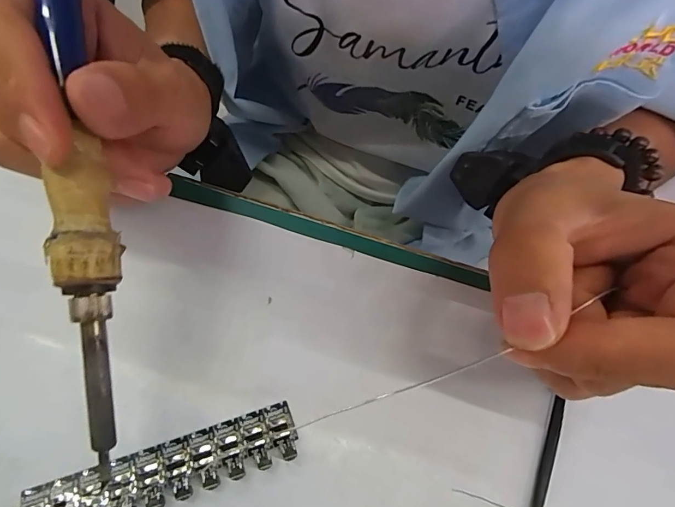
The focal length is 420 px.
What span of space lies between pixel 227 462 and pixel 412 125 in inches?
11.02

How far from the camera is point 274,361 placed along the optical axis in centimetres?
18.9

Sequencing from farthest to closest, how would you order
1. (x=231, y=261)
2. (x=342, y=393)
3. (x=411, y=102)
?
(x=411, y=102), (x=231, y=261), (x=342, y=393)

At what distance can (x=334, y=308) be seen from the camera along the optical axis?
0.670ft

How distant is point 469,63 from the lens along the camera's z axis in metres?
0.285

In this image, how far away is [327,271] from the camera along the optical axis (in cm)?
21.2

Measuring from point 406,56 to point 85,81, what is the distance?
204 mm

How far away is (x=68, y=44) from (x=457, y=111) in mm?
258

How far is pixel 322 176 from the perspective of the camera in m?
0.428

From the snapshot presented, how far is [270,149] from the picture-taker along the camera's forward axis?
42.3 centimetres

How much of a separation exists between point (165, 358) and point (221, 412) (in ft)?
0.116

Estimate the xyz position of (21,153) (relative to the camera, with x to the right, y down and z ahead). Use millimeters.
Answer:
(-116, -36, 146)

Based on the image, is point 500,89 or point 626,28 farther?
point 500,89

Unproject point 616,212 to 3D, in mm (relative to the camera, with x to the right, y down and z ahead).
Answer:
(95, -13, 153)

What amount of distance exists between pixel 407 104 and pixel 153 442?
28.1cm

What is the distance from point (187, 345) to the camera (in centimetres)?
18.6

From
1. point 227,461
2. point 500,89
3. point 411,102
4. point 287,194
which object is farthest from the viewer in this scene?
point 287,194

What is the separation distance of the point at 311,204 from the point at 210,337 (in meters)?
0.228

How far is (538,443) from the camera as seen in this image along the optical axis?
0.611 ft

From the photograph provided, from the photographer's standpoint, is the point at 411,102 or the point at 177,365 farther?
the point at 411,102

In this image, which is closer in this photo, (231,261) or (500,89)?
(231,261)

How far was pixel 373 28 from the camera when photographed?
26.3 centimetres

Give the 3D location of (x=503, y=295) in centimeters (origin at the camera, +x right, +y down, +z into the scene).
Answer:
(5.2, 1.4, 13.5)
